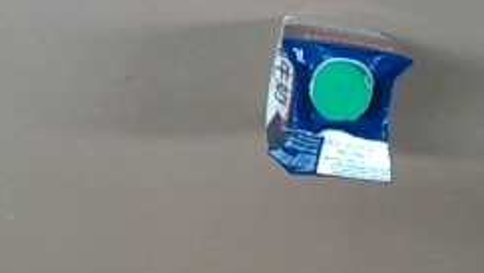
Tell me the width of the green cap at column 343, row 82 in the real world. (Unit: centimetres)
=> Just about 3.3 cm.
